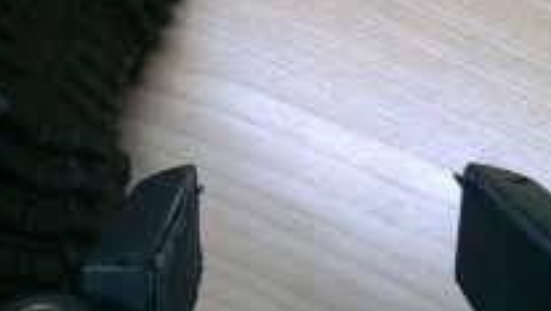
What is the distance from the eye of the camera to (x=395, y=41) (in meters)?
0.187

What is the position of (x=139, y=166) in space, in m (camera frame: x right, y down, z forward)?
(-0.041, 0.003, 0.177)

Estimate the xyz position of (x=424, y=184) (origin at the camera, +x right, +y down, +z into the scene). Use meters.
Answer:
(0.043, 0.009, 0.167)

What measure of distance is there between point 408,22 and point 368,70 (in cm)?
2.2

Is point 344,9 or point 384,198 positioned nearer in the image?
point 384,198

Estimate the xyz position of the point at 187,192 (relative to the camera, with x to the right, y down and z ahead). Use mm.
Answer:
(-14, 6, 90)

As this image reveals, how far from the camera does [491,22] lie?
186mm

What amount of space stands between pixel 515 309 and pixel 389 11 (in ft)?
0.429

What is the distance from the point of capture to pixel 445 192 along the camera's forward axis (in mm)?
165

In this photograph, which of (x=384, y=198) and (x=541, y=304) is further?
(x=384, y=198)

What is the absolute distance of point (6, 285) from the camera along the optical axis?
11.6 centimetres

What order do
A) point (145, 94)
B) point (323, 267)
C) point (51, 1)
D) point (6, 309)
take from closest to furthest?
point (6, 309)
point (51, 1)
point (323, 267)
point (145, 94)

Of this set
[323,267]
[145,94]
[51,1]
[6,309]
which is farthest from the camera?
[145,94]

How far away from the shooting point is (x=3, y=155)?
0.379ft

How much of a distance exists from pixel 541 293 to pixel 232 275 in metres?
0.101

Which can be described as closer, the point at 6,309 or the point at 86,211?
the point at 6,309

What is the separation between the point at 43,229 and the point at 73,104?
3.2 cm

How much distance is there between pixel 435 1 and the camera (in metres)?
0.191

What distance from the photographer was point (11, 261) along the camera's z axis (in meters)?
0.116

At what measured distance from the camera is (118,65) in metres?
0.161

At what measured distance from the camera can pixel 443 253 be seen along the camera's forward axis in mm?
159

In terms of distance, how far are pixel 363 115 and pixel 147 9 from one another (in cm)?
7.3

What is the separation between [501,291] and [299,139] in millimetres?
99
